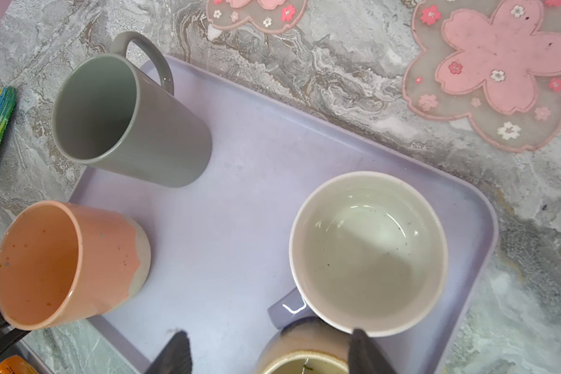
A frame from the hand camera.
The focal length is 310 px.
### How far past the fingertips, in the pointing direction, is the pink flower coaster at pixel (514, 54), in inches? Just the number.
8.0

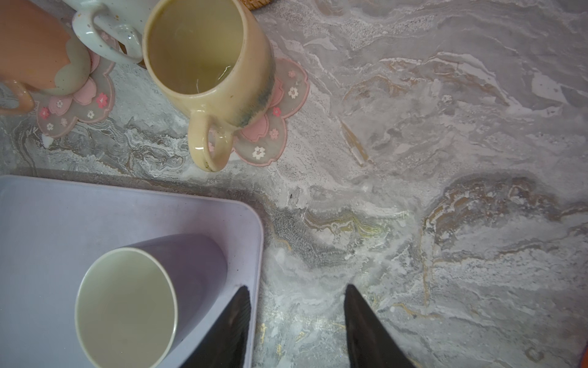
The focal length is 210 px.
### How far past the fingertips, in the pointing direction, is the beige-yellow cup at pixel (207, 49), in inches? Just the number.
6.9

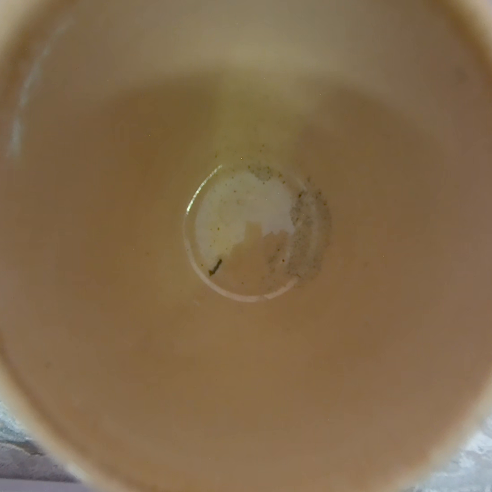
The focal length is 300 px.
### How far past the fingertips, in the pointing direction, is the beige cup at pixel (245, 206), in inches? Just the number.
2.3

